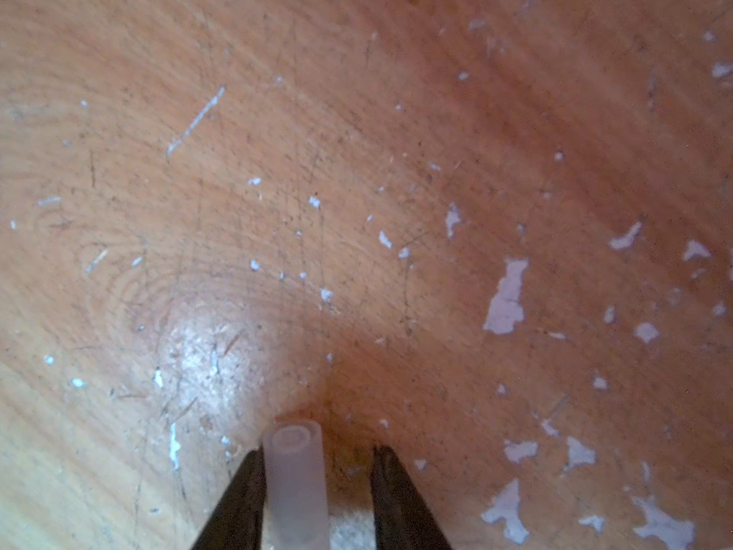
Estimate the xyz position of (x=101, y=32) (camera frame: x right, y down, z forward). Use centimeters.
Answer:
(-6.9, -5.9, 8.1)

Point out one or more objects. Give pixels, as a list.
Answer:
- clear pen cap (296, 499)

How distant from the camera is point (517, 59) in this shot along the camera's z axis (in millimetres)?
93

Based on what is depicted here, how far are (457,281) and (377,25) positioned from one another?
0.214 feet

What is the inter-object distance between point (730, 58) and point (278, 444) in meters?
0.145

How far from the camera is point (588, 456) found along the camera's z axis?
106 millimetres

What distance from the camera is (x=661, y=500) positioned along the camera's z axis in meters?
0.109

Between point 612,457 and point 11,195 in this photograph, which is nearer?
point 11,195

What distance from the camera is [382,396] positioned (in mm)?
98

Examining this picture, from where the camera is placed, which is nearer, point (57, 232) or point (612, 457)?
point (57, 232)

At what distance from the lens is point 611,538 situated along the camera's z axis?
10.9 centimetres

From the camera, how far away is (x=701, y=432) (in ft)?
0.356

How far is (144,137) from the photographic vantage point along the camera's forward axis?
3.34 inches

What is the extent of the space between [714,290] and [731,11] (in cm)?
6.5

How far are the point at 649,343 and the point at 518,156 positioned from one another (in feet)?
0.192

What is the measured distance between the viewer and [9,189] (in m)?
0.082

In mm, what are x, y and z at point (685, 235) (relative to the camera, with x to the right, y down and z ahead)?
(81, -10, 102)
